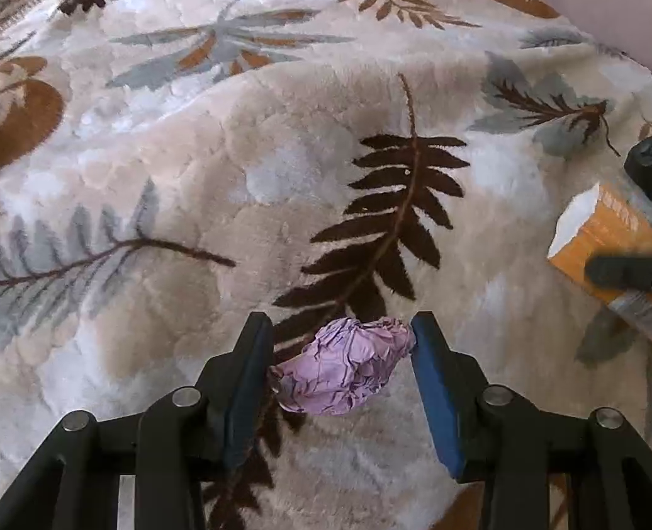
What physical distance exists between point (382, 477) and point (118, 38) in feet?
1.031

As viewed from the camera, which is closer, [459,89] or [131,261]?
[131,261]

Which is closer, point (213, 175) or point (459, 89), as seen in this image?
point (213, 175)

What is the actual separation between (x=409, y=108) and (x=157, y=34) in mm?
195

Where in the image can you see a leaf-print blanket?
(218, 155)

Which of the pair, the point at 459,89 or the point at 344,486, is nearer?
the point at 344,486

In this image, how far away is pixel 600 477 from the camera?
0.155 feet

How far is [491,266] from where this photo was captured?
16.9 centimetres

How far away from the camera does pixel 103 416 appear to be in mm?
115

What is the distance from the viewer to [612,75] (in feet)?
0.970

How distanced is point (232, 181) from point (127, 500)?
12.6 cm

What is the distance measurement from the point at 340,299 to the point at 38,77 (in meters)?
0.234

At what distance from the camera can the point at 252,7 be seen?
25.6cm

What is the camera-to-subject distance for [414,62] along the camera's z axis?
19.8 centimetres

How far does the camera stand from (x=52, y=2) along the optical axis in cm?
24.7

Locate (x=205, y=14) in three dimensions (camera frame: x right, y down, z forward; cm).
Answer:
(-9.8, -19.2, 24.7)

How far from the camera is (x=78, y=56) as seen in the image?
20.1 cm

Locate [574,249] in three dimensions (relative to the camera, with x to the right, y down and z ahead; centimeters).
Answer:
(12.5, -0.5, 16.6)
